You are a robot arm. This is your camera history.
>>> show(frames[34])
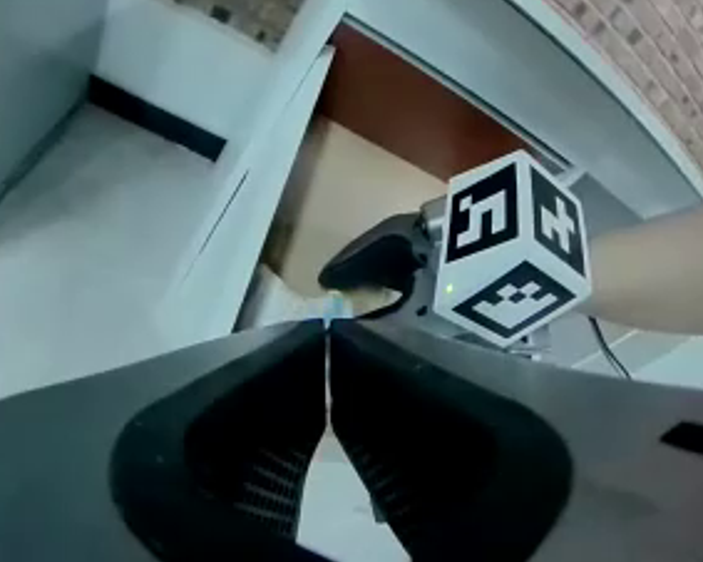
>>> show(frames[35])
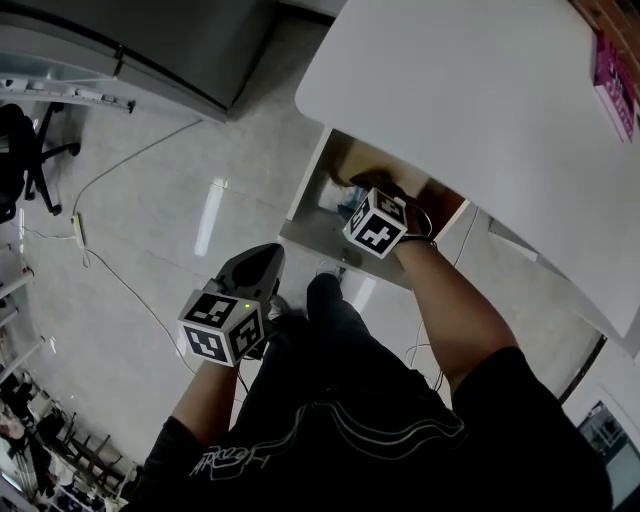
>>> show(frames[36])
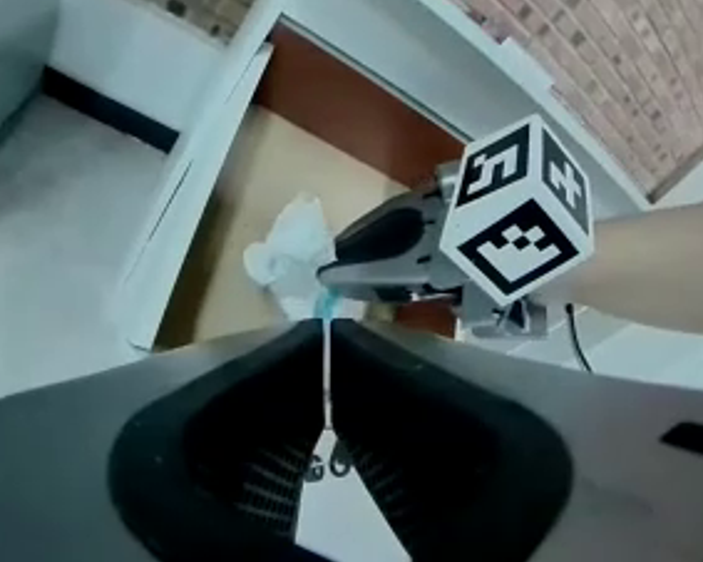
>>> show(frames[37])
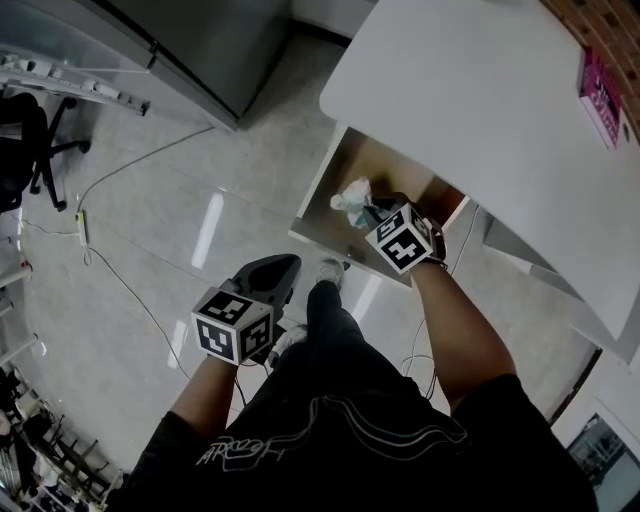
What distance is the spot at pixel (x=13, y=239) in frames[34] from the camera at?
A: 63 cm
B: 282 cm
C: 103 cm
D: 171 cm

A

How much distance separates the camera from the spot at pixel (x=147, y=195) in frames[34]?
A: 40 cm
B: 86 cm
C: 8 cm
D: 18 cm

B

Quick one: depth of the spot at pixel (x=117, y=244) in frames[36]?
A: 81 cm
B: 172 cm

A

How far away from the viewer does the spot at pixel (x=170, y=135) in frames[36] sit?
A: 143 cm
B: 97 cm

B

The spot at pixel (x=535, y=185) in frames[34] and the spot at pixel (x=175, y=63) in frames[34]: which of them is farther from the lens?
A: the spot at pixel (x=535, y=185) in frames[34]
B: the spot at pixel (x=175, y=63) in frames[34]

B

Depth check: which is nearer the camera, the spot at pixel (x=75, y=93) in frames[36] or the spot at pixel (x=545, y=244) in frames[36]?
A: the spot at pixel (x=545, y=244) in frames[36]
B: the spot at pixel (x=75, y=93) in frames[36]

A

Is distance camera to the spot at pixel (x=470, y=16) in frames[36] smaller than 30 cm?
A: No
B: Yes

A

